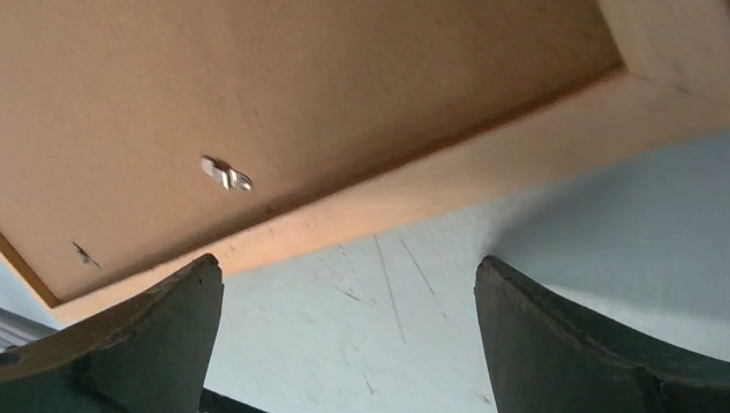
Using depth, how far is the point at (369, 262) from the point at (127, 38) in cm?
Around 11.5 centimetres, point to point.
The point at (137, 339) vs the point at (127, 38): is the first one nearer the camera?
yes
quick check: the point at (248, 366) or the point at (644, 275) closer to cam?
I'd say the point at (644, 275).
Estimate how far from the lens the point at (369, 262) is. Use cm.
Somewhere near 17.7 centimetres.
